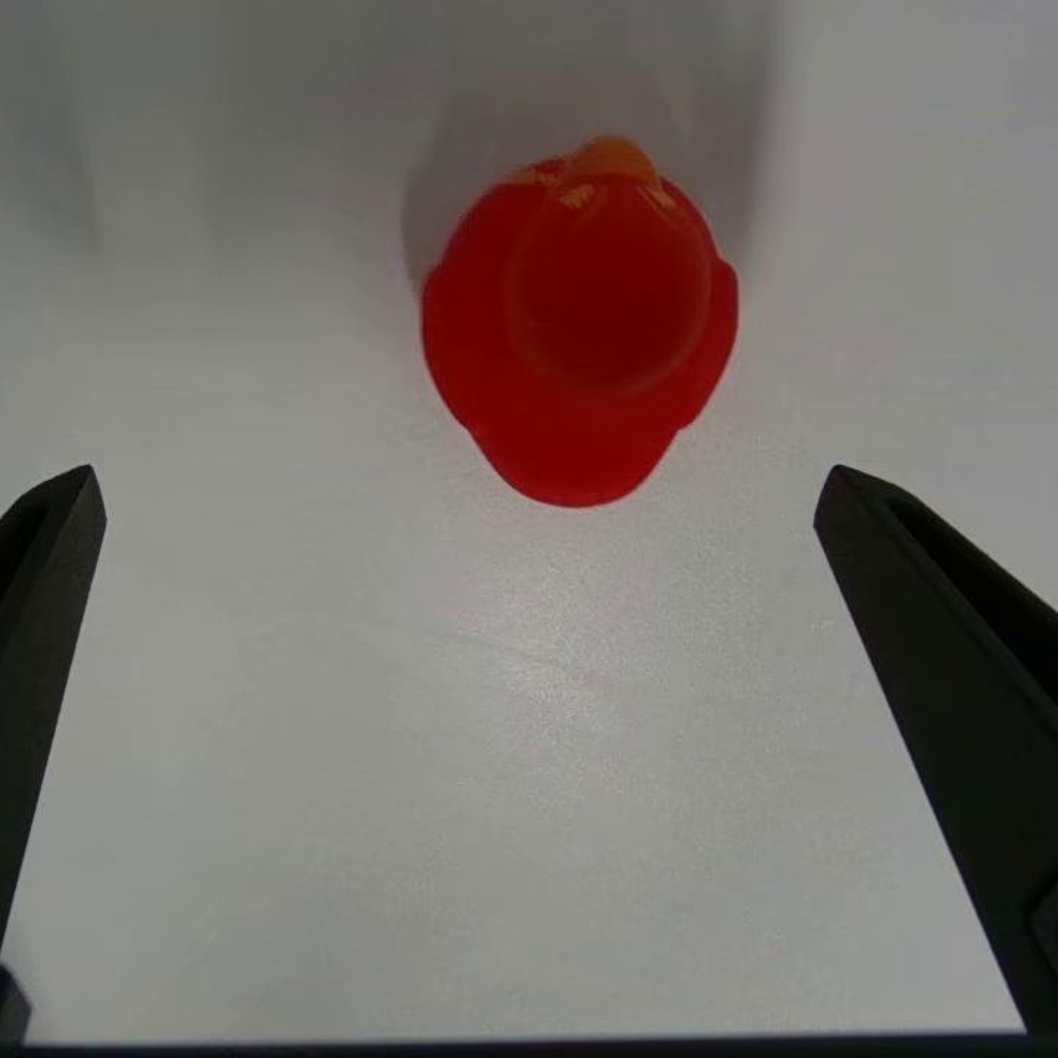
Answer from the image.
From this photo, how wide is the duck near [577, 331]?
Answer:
about 4.6 centimetres
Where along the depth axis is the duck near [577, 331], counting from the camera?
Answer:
about 11.8 centimetres
